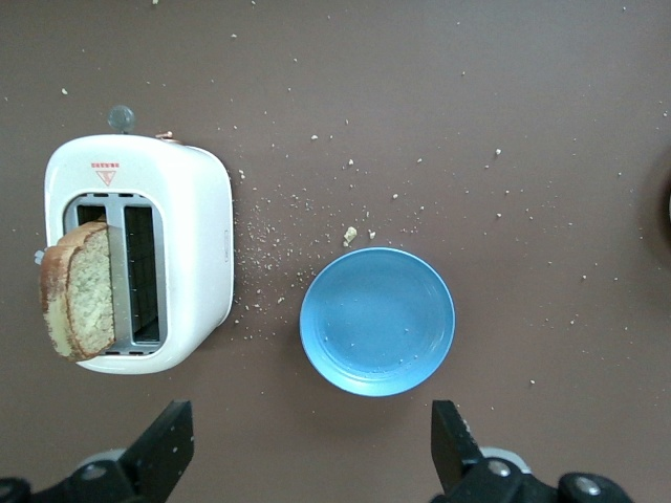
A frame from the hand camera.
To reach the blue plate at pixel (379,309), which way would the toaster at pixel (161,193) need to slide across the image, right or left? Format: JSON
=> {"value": "right"}
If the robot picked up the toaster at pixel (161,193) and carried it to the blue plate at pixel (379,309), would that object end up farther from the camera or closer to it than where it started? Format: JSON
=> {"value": "farther"}
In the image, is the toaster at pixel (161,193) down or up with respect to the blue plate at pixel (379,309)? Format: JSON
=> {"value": "up"}
